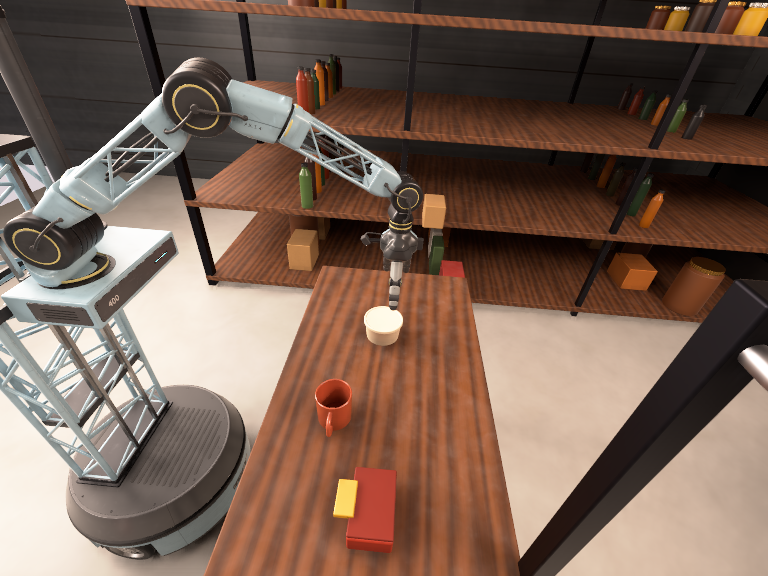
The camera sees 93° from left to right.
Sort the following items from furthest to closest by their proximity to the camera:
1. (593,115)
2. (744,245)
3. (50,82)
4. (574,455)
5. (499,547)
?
1. (50,82)
2. (593,115)
3. (744,245)
4. (574,455)
5. (499,547)

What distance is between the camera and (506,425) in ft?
6.114

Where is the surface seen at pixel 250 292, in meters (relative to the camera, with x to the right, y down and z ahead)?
(-0.961, 0.032, 2.624)

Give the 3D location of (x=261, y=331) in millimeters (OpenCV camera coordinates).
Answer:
(-777, 276, 2313)

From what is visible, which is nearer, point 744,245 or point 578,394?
point 578,394

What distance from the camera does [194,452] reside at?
1359mm

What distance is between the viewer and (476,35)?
3.293m

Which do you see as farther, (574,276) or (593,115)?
(574,276)

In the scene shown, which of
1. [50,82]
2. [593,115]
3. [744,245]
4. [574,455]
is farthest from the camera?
[50,82]

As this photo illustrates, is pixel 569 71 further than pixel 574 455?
Yes

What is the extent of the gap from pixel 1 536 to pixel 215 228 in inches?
97.52

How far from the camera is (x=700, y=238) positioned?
2.224 meters

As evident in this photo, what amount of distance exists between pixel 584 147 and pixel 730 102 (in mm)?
2814

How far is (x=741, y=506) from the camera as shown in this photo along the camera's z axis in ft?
5.255

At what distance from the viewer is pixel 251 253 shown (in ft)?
9.435

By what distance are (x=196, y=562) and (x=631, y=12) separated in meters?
4.729

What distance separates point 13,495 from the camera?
58.39 inches

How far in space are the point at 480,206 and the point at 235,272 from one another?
1794 millimetres

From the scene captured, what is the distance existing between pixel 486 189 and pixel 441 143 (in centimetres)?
143.1

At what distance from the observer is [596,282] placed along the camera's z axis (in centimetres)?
280.5

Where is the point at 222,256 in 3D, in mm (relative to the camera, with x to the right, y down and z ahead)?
(-1249, -244, 2819)

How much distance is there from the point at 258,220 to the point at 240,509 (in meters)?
2.912

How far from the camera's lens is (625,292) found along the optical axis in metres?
2.718
